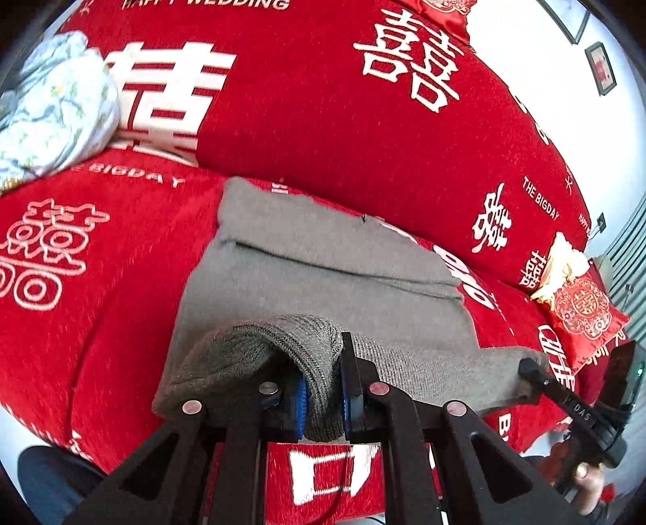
Question: Can you tell if pixel (282,131) is closer to the camera than pixel (208,365)?
Answer: no

Question: what depth is pixel (216,204) at
(Unit: inches) Round it. Digits only.
Answer: 14

Question: Work out how far pixel (418,249) is from pixel (524,313). (Unit: inches) Round it. Digits only.
Answer: 20

Question: Tell me how far it is between pixel (216,204) and pixel (208,365). (Unit: inches) Round it. Digits only.
Answer: 13

Question: Pixel (386,75) is less than 36 inches from camera, true?
Answer: yes

Question: Could you tell me how far apart pixel (447,333) and pixel (386,75) really are? (Unit: inches) Round it. Digits only.
Answer: 19

